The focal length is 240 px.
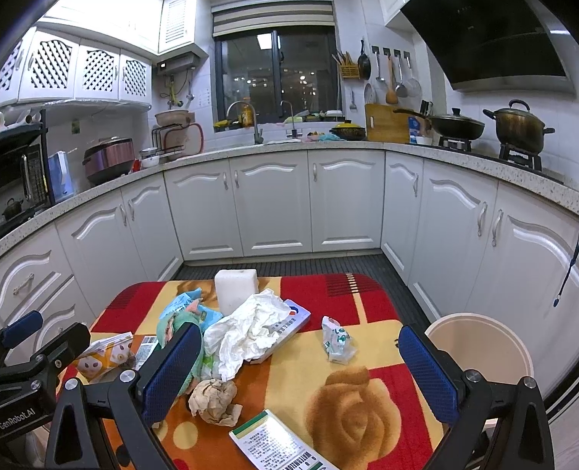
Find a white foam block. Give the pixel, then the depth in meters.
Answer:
(237, 293), 0.306 meters

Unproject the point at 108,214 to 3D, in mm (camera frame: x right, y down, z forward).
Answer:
(-804, -113, 817)

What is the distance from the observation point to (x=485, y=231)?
51.4 centimetres

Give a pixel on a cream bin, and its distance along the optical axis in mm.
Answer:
(481, 350), 348 mm

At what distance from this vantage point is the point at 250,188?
1378 millimetres

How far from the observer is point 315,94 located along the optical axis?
5.723 ft

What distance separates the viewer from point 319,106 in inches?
70.01

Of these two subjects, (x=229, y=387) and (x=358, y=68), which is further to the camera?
(x=358, y=68)

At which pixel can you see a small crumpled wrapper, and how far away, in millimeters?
[338, 339], 252 millimeters

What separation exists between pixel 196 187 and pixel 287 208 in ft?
1.934

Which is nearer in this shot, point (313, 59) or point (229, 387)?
point (229, 387)

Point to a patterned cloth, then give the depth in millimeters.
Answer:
[371, 301], 366 millimeters

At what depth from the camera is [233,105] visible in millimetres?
1691

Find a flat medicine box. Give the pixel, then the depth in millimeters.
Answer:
(287,448), 143 millimeters

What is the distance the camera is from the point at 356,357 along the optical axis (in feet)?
0.867

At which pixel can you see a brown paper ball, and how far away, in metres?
[214,402], 0.180 metres

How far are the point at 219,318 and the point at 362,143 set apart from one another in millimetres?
1255

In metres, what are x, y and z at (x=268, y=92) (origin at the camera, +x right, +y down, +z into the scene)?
(-0.185, -1.228, 1.746)

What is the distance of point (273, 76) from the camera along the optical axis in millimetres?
1692

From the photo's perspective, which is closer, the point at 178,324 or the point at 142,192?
the point at 178,324

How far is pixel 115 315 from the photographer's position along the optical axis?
36.8 cm

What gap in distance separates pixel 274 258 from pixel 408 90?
155.5cm

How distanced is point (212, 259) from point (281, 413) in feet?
4.808
